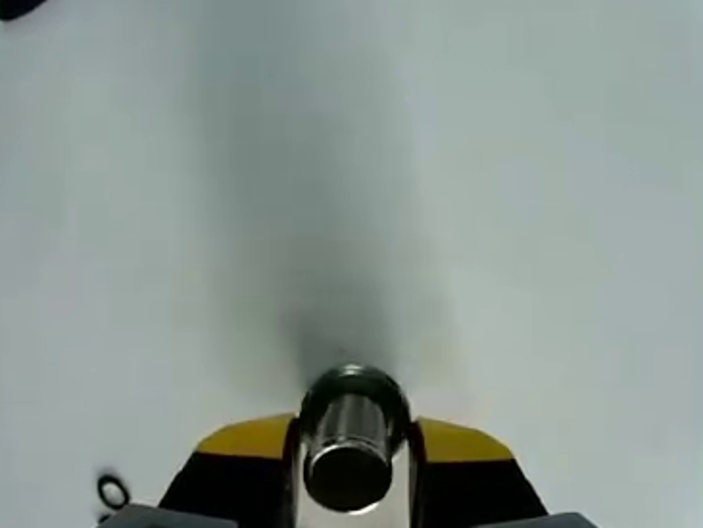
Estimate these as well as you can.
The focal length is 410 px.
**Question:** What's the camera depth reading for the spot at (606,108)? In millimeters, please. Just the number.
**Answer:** 156

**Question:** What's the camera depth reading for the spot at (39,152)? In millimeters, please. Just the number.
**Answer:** 164

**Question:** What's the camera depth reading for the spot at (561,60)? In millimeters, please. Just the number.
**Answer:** 160

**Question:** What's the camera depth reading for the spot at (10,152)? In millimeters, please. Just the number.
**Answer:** 166

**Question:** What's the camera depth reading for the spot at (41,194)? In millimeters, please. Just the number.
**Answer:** 161

